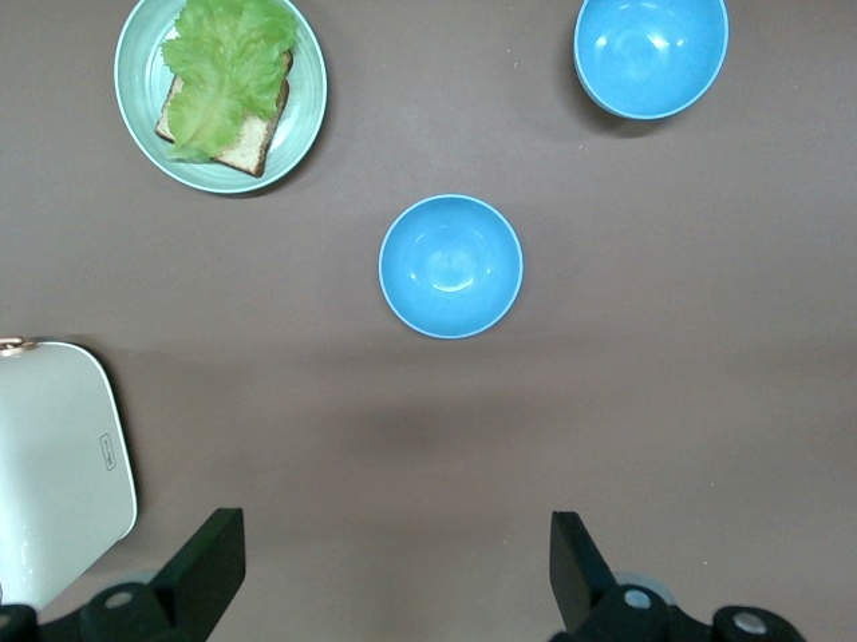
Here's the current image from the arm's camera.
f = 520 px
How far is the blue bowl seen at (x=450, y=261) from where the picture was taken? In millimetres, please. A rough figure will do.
524
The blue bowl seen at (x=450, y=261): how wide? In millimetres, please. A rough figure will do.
137
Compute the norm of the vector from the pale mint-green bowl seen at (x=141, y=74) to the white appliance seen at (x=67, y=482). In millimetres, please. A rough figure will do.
391
